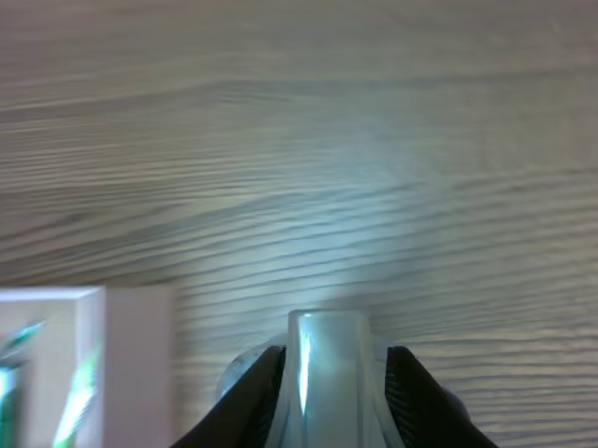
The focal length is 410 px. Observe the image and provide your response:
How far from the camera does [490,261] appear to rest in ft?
0.972

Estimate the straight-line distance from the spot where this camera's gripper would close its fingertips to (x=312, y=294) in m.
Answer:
0.215

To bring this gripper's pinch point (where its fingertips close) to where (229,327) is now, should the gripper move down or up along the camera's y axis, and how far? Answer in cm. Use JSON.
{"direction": "down", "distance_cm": 4.5}

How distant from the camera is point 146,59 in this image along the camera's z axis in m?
0.349

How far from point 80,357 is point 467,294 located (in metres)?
0.300

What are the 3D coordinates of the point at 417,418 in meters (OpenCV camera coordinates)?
(0.019, 0.031, 0.063)

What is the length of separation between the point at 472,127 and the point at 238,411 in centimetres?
30.5

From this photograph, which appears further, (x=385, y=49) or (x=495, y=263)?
(x=385, y=49)

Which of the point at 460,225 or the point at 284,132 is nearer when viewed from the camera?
the point at 460,225

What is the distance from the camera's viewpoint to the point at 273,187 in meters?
0.323

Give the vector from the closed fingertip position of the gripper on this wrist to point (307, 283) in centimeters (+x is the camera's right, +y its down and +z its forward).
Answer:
(-0.1, 1.1, 21.6)

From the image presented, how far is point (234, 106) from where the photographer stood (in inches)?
13.19

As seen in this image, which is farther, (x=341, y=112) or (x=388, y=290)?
(x=341, y=112)

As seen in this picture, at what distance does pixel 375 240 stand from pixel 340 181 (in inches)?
2.14

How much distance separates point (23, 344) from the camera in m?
0.330

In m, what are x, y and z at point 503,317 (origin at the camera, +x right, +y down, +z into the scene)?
(0.154, 0.070, 0.290)

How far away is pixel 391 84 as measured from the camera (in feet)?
1.056

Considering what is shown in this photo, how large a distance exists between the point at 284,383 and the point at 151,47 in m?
0.339

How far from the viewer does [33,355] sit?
1.077ft

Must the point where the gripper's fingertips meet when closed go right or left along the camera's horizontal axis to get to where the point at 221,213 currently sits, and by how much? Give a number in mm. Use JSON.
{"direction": "left", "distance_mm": 68}

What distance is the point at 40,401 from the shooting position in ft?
1.059

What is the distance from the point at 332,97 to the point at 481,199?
0.144 meters

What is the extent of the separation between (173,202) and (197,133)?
0.193 feet

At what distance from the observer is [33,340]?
1.081ft

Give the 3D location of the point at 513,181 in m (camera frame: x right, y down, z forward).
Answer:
(0.168, -0.034, 0.301)
